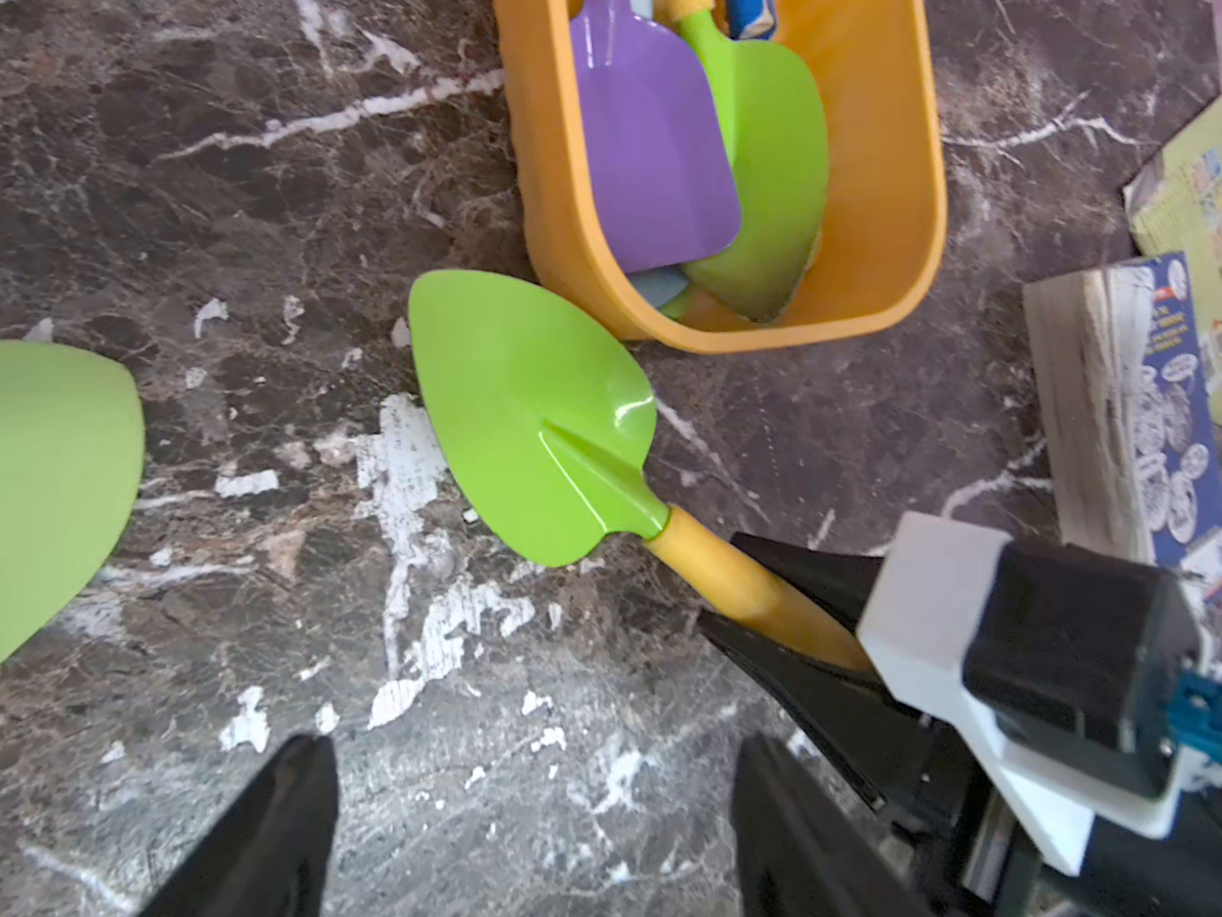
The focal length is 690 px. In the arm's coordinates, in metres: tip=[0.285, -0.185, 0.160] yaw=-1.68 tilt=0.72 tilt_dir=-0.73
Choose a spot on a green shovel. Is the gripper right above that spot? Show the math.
Green shovel: at (530, 420)
Going straight down, the gripper lands at: (327, 588)
Gap right in the picture ≈ 0.049 m
Gap up in the picture ≈ 0.051 m
Picture right, in the arm's axes = (cos(yaw), sin(yaw)) = (cos(-1.68), sin(-1.68)) = (-0.109, -0.994)
Picture up, in the arm's axes = (-sin(yaw), cos(yaw)) = (0.994, -0.109)
Move = gap right × picture right + gap up × picture up = 0.049 × (-0.109, -0.994) + 0.051 × (0.994, -0.109) = (0.045, -0.054) m
Goal = tip + move = (0.285, -0.185) + (0.045, -0.054) = (0.330, -0.239) m
Length of the move = √(0.045² + (-0.054)²) = 0.070 m
Lined up (within 0.02 m)? 0.070 ≥ 0.02, so no
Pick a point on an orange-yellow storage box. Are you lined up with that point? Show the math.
Orange-yellow storage box: at (920, 120)
Going straight down, the gripper lands at: (327, 588)
Gap right in the picture ≈ 0.204 m
Gap up in the picture ≈ 0.160 m
Picture right, in the arm's axes = (cos(yaw), sin(yaw)) = (cos(-1.68), sin(-1.68)) = (-0.109, -0.994)
Picture up, in the arm's axes = (-sin(yaw), cos(yaw)) = (0.994, -0.109)
Move = gap right × picture right + gap up × picture up = 0.204 × (-0.109, -0.994) + 0.160 × (0.994, -0.109) = (0.137, -0.220) m
Goal = tip + move = (0.285, -0.185) + (0.137, -0.220) = (0.422, -0.405) m
Length of the move = √(0.137² + (-0.220)²) = 0.259 m
Lined up (within 0.02 m)? 0.259 ≥ 0.02, so no
